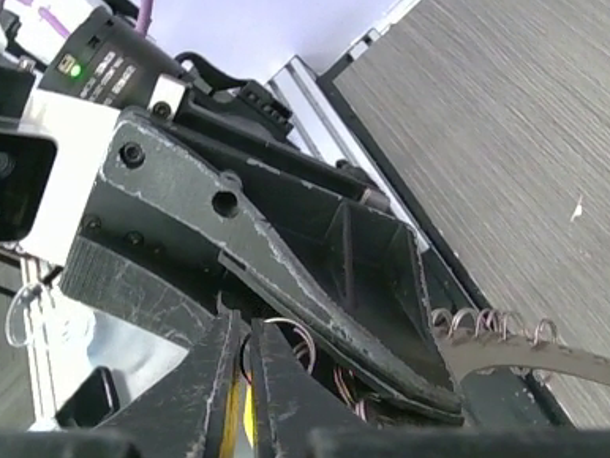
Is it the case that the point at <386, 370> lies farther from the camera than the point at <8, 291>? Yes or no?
No.
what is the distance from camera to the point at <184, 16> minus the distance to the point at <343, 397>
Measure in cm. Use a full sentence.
The depth of the point at <184, 16> exceeds that of the point at <343, 397> by 53.6 centimeters.
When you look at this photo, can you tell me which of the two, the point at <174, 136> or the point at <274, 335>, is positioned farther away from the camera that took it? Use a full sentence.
Ranking the point at <174, 136> and the point at <274, 335> by depth, the farther comes out as the point at <174, 136>.
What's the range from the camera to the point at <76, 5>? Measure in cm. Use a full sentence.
Looking through the camera, the point at <76, 5> is about 43.3 centimeters away.
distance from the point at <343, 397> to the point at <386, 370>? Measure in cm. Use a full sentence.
Between the point at <343, 397> and the point at <386, 370>, the distance is 1.6 centimeters.
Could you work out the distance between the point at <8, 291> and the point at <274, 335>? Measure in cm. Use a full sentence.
Taking depth into account, the point at <8, 291> and the point at <274, 335> are 212.0 centimeters apart.
